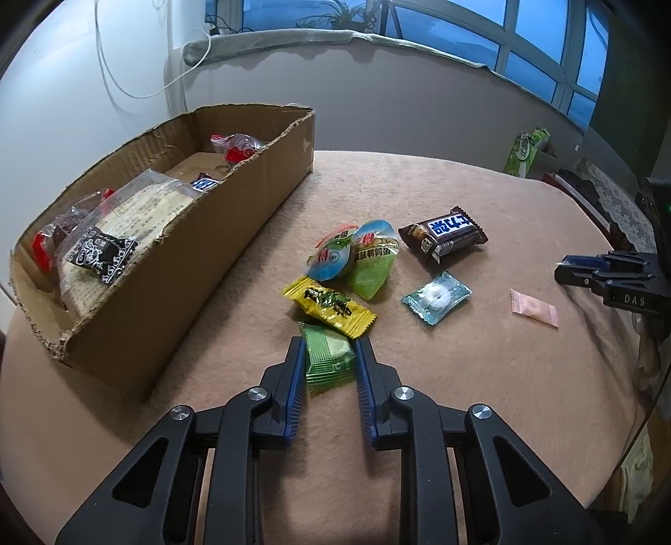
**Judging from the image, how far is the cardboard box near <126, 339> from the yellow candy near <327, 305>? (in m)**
0.098 m

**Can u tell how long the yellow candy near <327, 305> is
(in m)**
0.047 m

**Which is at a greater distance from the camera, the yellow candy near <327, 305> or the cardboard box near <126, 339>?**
the yellow candy

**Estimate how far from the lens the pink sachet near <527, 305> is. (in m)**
0.153 m

